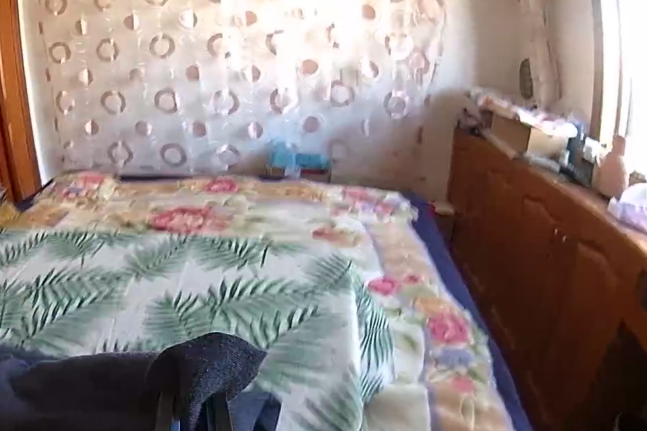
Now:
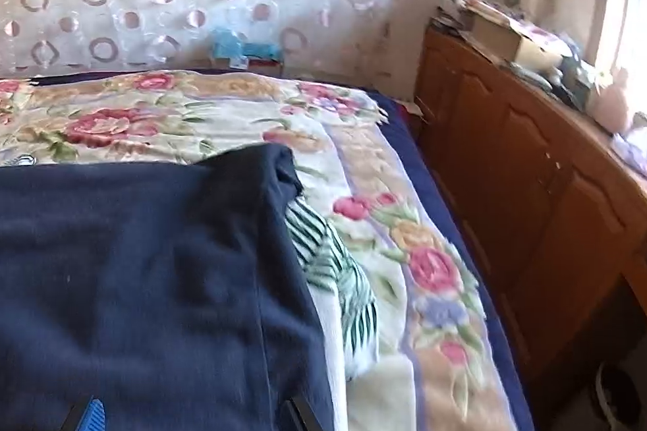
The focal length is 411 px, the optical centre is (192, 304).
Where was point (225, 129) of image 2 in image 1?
[281, 227]
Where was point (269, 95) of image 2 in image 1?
[318, 200]
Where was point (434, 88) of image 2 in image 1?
[464, 189]
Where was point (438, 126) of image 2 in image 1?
[468, 223]
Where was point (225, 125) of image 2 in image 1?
[281, 224]
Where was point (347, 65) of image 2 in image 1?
[387, 171]
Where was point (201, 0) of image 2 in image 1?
[259, 114]
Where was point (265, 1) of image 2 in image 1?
[314, 114]
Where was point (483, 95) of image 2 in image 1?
[507, 186]
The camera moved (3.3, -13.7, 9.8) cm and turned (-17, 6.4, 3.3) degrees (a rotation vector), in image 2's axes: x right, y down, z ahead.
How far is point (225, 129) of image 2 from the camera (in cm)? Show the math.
Match in image 1: (281, 227)
Lens distortion: too large to triangulate
Depth by eye ≈ 91.8 cm
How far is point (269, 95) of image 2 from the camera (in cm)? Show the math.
Match in image 1: (318, 200)
Lens distortion: too large to triangulate
Depth by eye ≈ 105.2 cm
